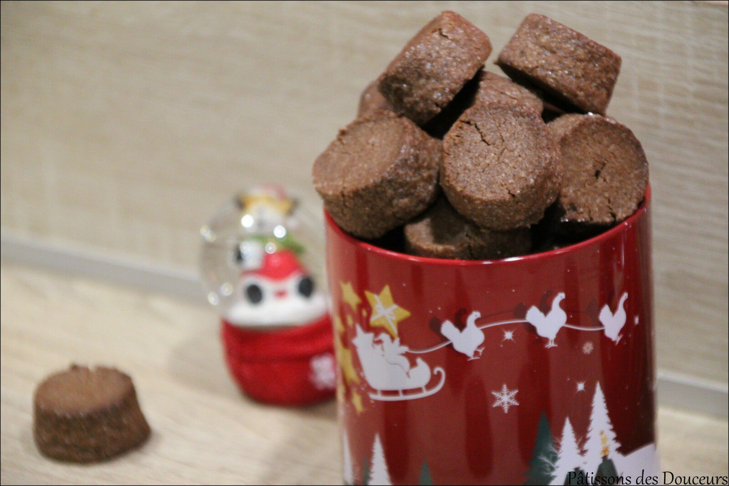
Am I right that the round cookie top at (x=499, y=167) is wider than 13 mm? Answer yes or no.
yes

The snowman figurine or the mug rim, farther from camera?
the snowman figurine

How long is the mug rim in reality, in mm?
about 74 mm

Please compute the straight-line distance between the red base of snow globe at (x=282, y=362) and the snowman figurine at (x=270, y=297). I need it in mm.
about 21 mm

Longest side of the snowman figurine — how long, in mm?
about 71 mm

